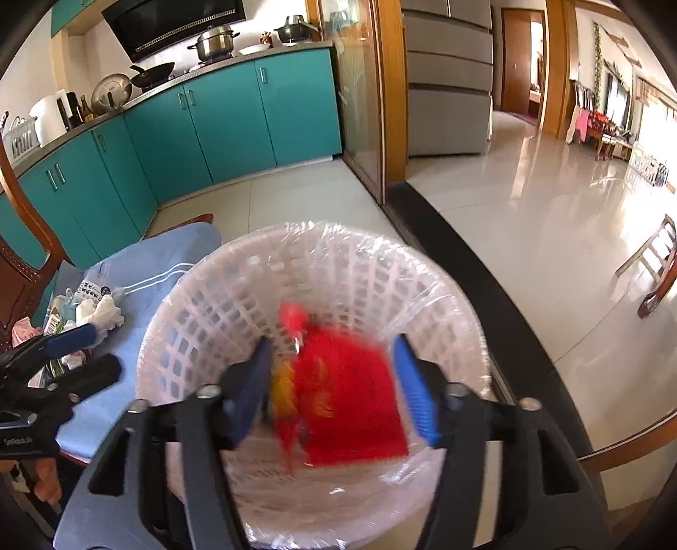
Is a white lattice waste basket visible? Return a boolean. true
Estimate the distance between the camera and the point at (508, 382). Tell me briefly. Looks like 0.538 meters.
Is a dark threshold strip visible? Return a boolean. true
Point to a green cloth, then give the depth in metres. I can't answer that: there isn't a green cloth in the photo.
